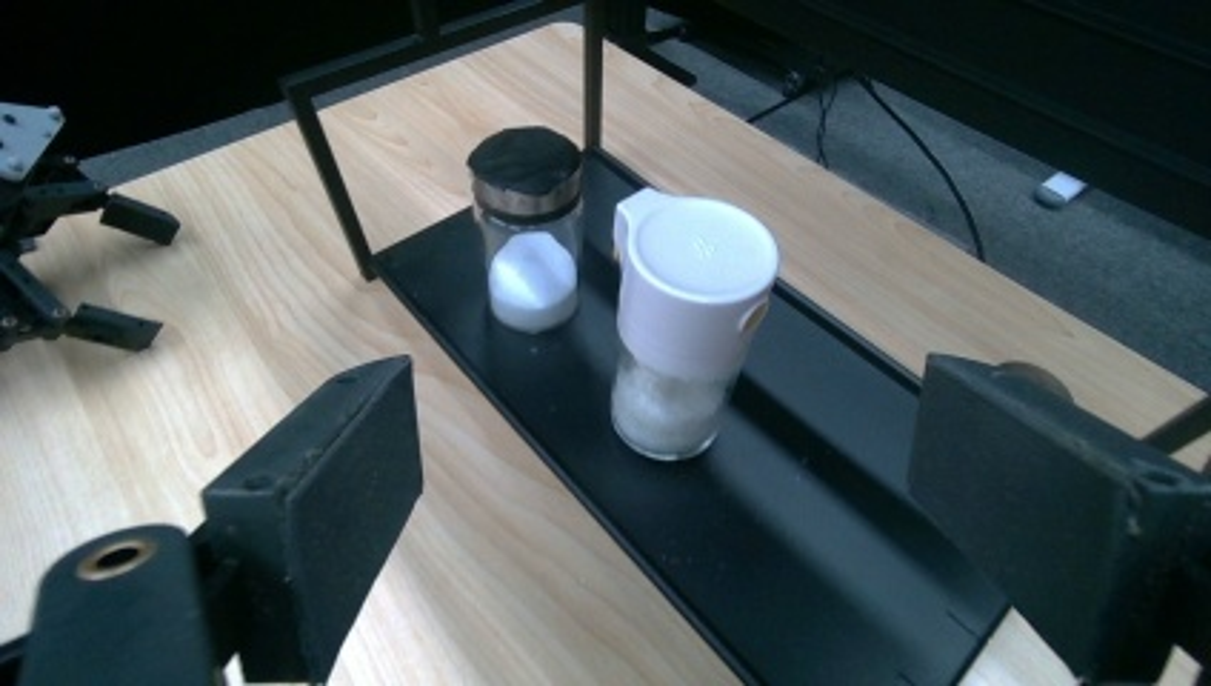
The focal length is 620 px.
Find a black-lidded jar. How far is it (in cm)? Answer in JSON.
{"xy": [526, 227], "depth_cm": 31.1}
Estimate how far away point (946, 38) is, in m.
0.251
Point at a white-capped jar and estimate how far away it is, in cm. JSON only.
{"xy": [686, 330], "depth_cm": 23.6}
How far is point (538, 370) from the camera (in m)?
0.361
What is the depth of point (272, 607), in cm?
6.2
